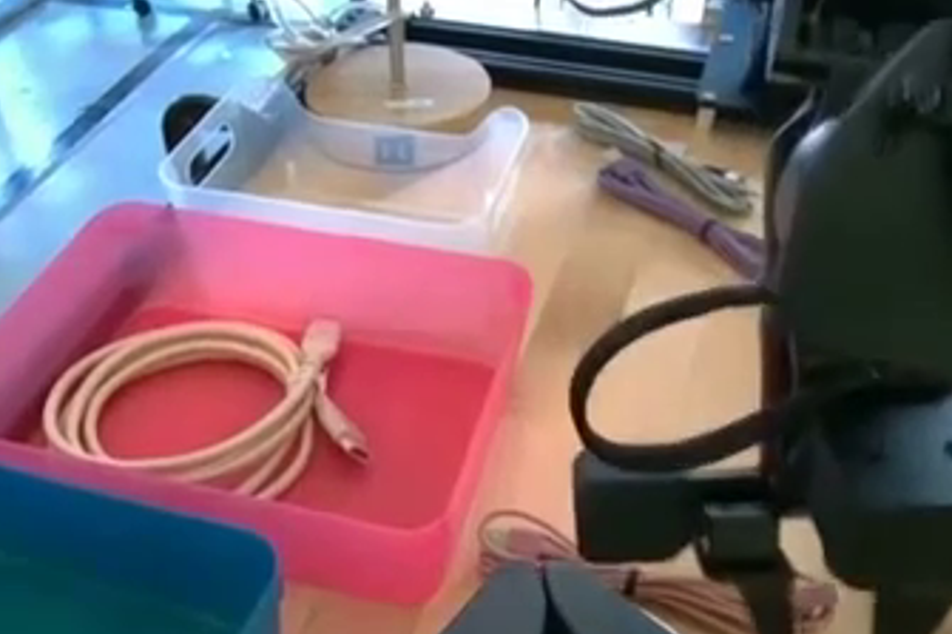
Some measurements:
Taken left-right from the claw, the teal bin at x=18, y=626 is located 20.3cm left.
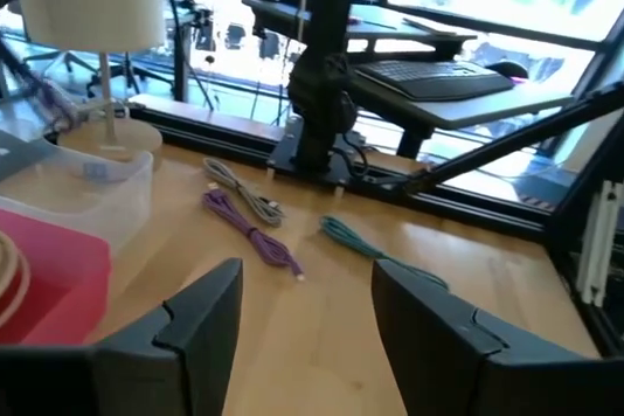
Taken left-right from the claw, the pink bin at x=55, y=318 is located 16.3cm left.
